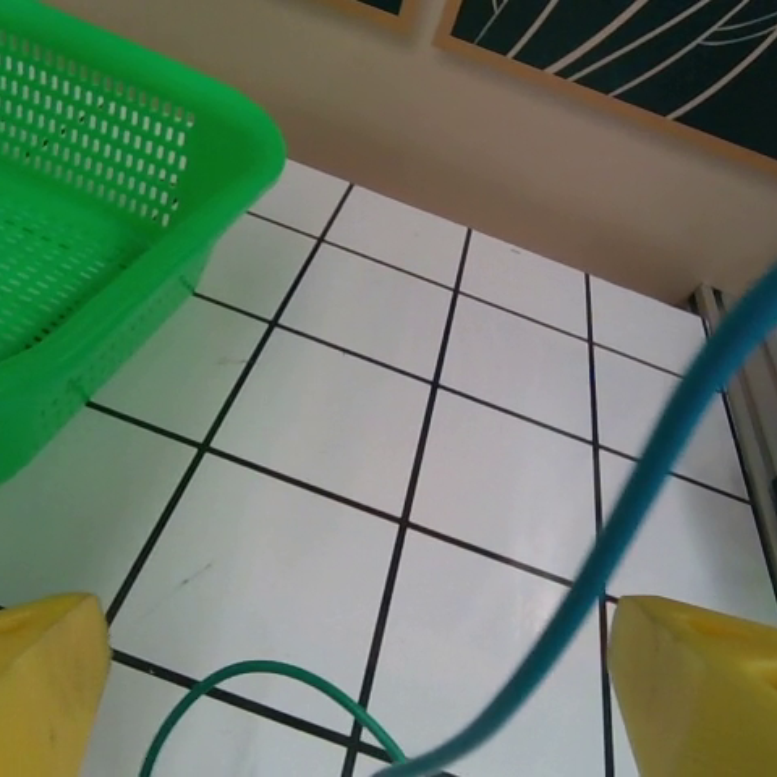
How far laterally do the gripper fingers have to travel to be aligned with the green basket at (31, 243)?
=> 18.2 cm left to line up with the green basket at (31, 243).
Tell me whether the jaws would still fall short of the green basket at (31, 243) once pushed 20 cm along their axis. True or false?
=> True
